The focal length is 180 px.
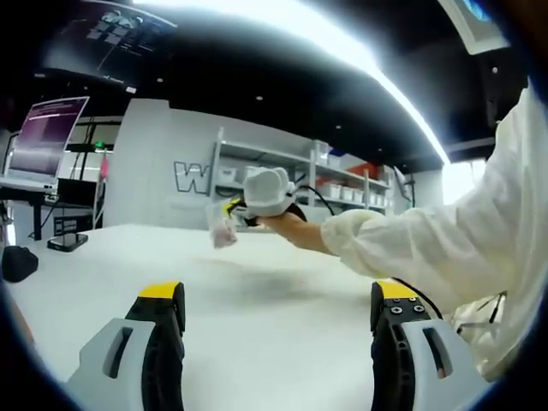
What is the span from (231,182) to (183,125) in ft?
4.75

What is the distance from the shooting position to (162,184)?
2.35 metres

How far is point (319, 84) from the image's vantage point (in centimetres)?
226.2

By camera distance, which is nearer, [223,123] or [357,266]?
[357,266]

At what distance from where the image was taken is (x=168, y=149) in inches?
94.64

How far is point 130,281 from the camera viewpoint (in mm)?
211

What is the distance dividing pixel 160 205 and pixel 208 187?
81.5 cm

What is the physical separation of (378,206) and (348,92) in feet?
7.96

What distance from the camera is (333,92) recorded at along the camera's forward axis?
93.63 inches

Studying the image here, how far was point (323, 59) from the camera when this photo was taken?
70.71 inches

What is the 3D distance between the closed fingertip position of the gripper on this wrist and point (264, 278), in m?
0.26

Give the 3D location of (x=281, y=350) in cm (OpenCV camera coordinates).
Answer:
(0.4, 14.2, 13.9)

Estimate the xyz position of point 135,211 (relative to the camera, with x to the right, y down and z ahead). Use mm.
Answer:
(-2155, 73, 2140)

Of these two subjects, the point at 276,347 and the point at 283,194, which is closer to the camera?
the point at 276,347

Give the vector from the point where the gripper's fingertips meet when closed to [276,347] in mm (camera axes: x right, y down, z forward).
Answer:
(2, 92, 20)

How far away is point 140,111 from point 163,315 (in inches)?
140.56

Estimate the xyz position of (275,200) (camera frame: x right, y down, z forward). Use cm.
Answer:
(-0.4, -1.0, 28.4)

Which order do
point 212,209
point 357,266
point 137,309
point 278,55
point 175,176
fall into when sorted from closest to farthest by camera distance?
point 137,309 → point 357,266 → point 212,209 → point 278,55 → point 175,176

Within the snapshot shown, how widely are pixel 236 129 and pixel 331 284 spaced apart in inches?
122.40

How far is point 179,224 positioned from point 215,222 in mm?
2388

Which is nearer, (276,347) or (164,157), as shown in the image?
(276,347)

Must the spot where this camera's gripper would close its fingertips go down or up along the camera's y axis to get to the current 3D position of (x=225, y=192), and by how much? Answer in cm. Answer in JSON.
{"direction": "up", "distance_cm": 26.1}

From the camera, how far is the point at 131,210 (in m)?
2.11

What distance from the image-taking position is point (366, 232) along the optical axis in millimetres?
245

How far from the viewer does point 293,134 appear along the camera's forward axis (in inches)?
136.99

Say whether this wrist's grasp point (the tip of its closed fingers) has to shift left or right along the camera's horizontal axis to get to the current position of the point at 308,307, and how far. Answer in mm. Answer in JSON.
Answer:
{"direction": "right", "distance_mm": 49}

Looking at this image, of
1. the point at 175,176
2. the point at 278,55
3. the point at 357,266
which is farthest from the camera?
the point at 175,176
